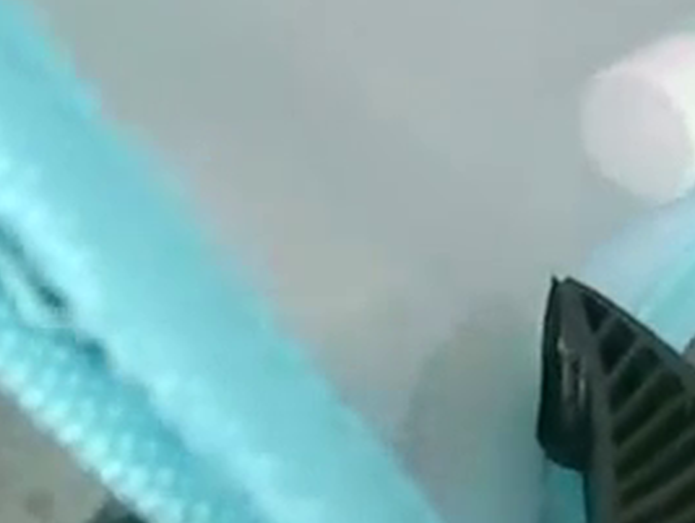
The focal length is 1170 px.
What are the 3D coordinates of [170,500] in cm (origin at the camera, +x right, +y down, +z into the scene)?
(-1.2, 1.6, 8.6)

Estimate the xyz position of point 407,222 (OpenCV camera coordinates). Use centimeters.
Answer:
(0.8, -0.5, 16.8)

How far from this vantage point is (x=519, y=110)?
0.167 meters

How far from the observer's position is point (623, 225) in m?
0.166

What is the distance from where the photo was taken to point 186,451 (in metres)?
0.087

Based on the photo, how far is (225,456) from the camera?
8.6cm

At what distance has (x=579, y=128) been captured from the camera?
16.6 centimetres

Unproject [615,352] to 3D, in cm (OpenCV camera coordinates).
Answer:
(2.6, 0.9, 11.3)

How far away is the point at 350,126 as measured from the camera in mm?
167

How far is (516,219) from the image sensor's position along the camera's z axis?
16.7 cm

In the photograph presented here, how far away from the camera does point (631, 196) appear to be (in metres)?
0.167

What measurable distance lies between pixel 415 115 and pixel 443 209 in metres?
0.014

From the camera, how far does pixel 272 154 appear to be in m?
0.166
